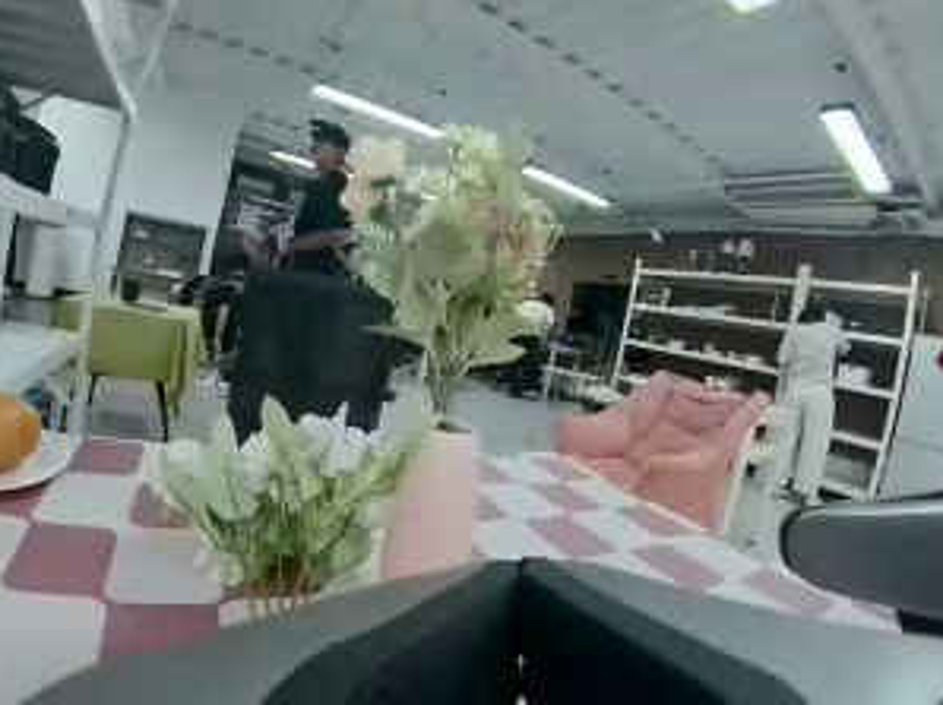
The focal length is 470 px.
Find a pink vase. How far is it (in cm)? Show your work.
Location: (431, 501)
Opposite edges: (388, 499), (476, 504)
Size in pixels = sqrt((476 - 388)^2 + (504 - 499)^2) = 88 px
True size: about 5.5 cm
Distance from the camera = focal length * true size / size in pixels = 470 * 5.5 / 88 = 29.4 cm
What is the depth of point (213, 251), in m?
4.619
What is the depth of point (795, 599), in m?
0.371
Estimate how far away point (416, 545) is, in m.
0.274
